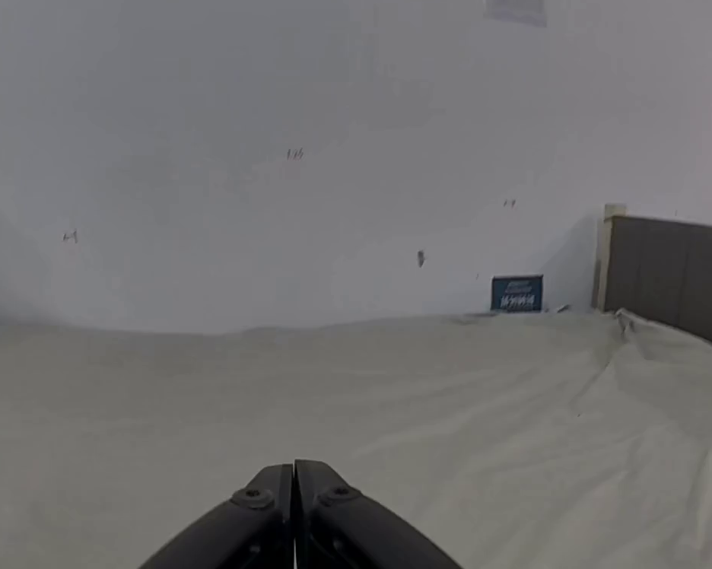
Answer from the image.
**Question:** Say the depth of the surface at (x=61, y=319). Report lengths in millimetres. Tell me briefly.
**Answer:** 1068 mm.

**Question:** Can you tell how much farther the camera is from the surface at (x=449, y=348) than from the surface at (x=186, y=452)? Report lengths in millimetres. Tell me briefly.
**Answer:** Around 419 mm deeper.

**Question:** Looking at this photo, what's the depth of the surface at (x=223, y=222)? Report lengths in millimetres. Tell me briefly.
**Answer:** Close to 1093 mm.

